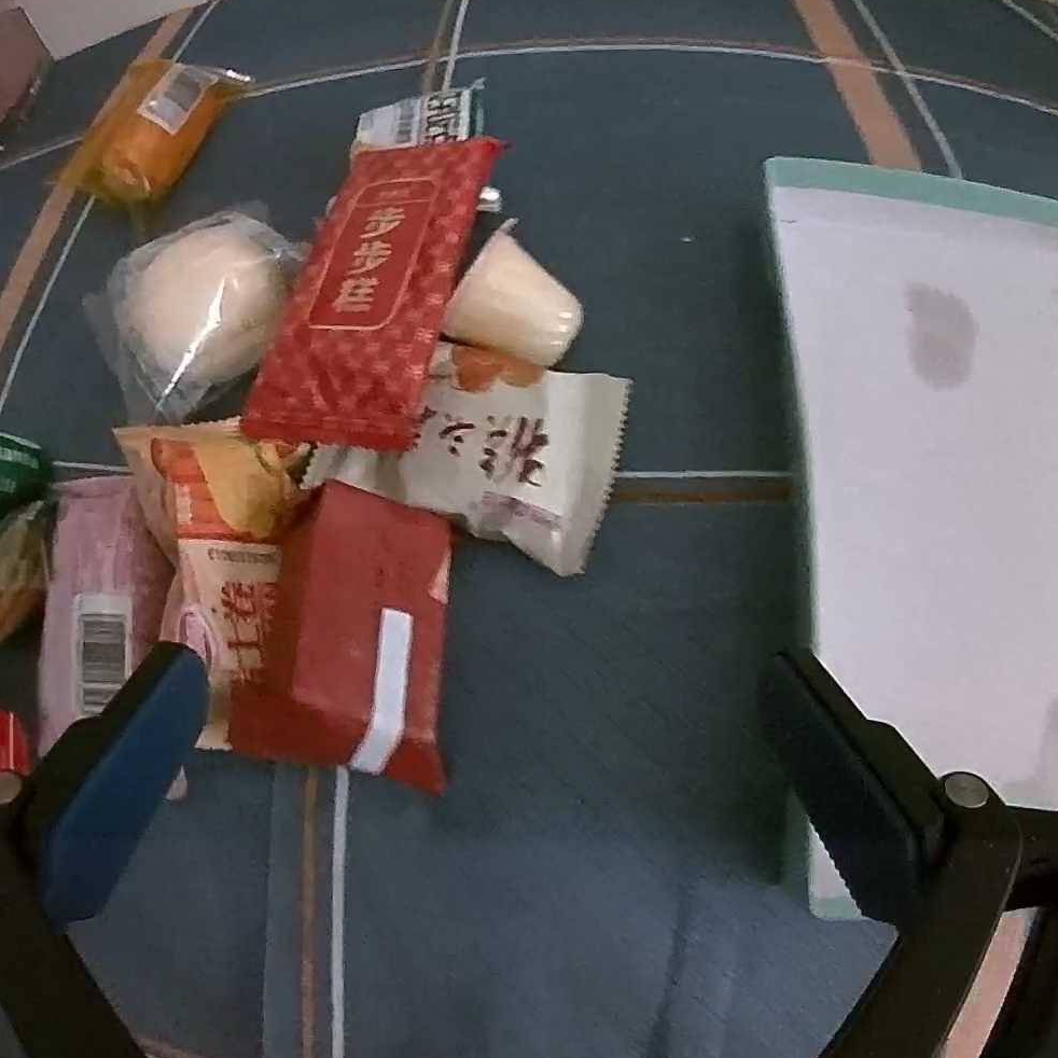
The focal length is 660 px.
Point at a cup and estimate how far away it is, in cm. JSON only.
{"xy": [514, 315], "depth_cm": 19.8}
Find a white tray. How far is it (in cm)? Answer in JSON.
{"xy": [1036, 492], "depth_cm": 16.4}
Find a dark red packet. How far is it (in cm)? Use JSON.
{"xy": [358, 632], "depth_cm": 15.7}
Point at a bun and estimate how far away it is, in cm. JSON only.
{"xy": [212, 309], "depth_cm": 20.5}
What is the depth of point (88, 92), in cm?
37.0
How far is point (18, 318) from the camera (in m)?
0.281
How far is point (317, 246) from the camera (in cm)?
21.2
